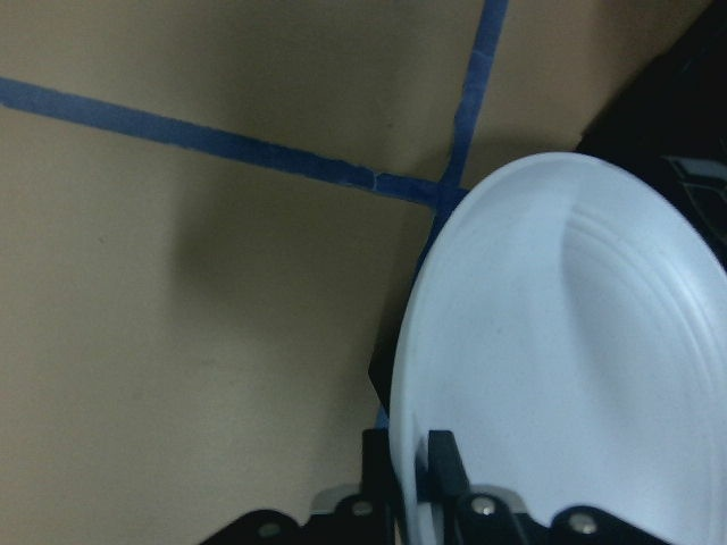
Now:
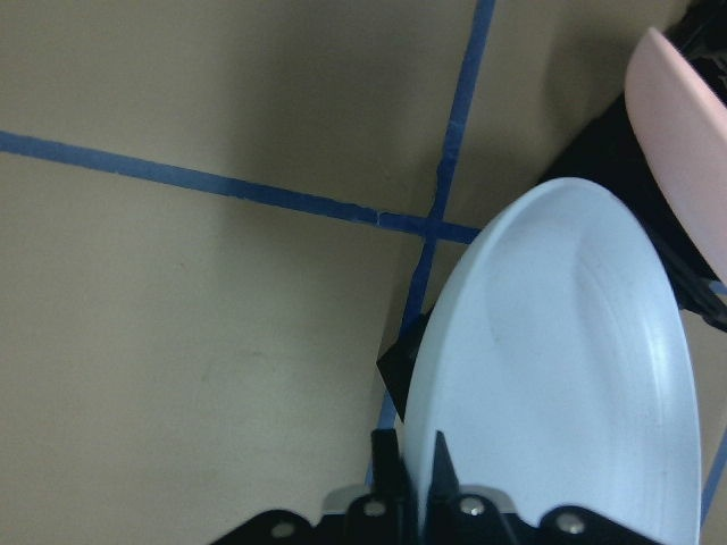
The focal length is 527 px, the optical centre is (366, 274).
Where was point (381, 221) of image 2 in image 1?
[378, 186]
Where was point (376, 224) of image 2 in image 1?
[372, 188]
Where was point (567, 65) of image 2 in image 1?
out of view
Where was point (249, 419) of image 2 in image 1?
[198, 448]
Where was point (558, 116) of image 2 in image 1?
[612, 52]
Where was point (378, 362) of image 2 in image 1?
[370, 372]
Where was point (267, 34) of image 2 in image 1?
out of view
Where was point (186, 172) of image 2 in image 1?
[105, 106]
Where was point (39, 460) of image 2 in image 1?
out of view
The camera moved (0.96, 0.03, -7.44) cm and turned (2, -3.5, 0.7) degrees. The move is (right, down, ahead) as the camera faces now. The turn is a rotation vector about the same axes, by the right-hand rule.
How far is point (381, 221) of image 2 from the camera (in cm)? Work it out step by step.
Same point in image 1: (378, 186)
Lens distortion: small
Corrected for the turn = (378, 186) rotated by (-2, 3.5, -0.7) degrees = (409, 204)
Disparity in x = 409 - 381 = 28 px
Pixels from centre = 409 - 366 = 43 px
Depth = (focal length * move right - pixels from centre * move ahead) / disparity = (527 * 0.96 - 43 * (-7.44)) / 28 = (505.92 - (-319.92)) / 28 = 825.84 / 28 = 29.5 cm
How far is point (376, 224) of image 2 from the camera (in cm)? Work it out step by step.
Same point in image 1: (372, 188)
Lens distortion: small
Corrected for the turn = (372, 188) rotated by (-2, 3.5, -0.7) degrees = (403, 206)
Disparity in x = 403 - 376 = 27 px
Pixels from centre = 403 - 366 = 37 px
Depth = (focal length * move right - pixels from centre * move ahead) / disparity = (527 * 0.96 - 37 * (-7.44)) / 27 = (505.92 - (-275.28)) / 27 = 781.2 / 27 = 28.9 cm
